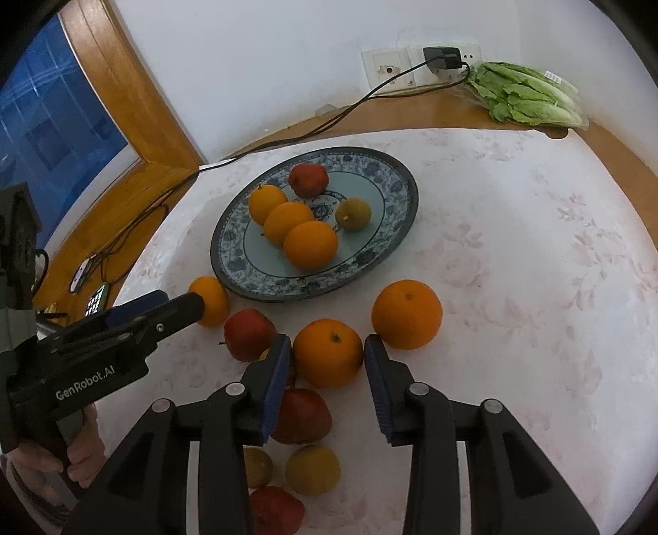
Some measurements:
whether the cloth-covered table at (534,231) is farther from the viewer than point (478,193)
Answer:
No
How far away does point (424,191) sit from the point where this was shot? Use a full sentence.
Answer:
Point (424,191) has a depth from the camera of 19.2 cm.
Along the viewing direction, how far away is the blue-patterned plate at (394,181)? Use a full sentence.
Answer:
Looking through the camera, the blue-patterned plate at (394,181) is about 19.1 cm away.
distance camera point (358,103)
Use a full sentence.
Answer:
Looking through the camera, point (358,103) is about 30.5 cm away.
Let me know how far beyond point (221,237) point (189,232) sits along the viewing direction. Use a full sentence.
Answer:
The depth of point (189,232) minus the depth of point (221,237) comes out to 5.3 cm.
